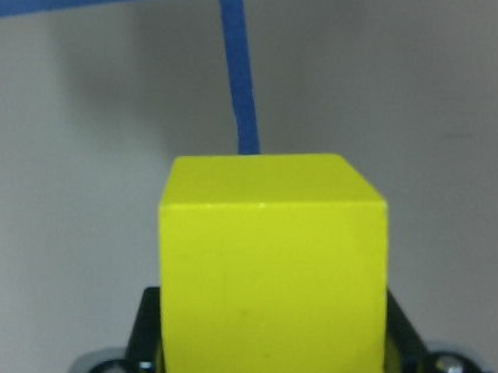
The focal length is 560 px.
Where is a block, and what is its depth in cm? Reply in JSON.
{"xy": [274, 239], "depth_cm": 12.6}
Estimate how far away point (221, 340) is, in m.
0.128
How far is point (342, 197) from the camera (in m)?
0.129
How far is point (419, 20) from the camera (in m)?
0.246
